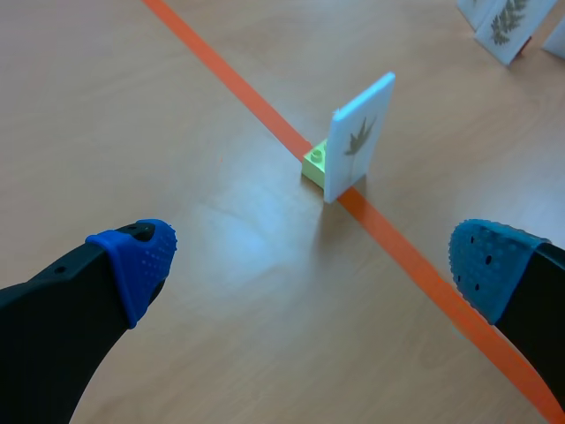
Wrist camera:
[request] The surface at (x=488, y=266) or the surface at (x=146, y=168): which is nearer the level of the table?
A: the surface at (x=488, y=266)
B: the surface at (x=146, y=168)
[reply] B
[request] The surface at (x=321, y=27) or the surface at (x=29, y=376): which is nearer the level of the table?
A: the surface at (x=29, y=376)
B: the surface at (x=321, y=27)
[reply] B
